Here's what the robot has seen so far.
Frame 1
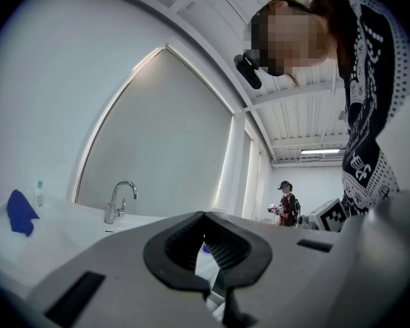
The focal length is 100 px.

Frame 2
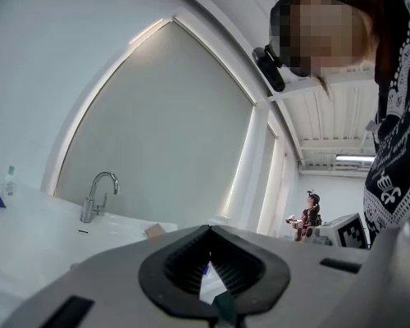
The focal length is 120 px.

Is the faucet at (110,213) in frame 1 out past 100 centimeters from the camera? no
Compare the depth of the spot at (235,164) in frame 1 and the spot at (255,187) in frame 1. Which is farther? the spot at (255,187) in frame 1
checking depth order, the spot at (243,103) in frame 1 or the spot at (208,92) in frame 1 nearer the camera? the spot at (208,92) in frame 1
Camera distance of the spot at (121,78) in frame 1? 47 centimeters
